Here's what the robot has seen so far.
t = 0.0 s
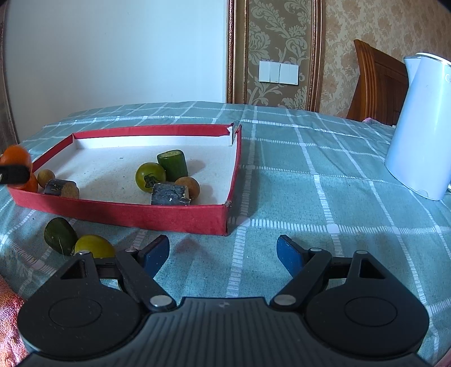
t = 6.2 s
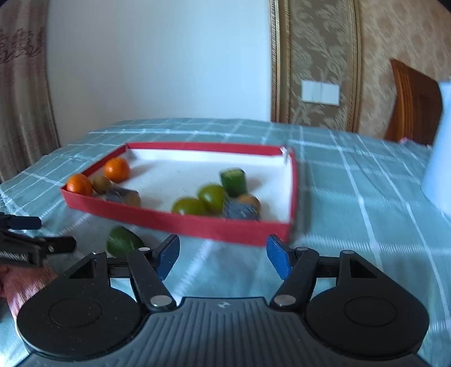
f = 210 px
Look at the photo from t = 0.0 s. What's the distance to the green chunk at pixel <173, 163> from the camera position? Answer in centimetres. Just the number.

23.1

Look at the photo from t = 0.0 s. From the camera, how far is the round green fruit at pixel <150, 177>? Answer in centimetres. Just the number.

21.1

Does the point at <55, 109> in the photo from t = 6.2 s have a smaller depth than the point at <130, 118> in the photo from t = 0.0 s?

No

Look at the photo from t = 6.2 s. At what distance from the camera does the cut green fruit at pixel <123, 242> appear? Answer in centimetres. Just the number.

17.4

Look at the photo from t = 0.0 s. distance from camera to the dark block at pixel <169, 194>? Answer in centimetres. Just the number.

17.1

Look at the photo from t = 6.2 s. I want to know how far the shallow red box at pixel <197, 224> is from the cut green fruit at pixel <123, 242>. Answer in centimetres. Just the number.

7.3

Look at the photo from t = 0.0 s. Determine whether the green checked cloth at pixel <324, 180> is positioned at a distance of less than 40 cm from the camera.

Yes

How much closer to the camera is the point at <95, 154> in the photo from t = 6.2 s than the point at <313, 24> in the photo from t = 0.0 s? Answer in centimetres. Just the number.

17.4

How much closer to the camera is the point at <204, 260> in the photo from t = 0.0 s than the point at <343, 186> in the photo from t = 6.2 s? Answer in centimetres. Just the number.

12.9

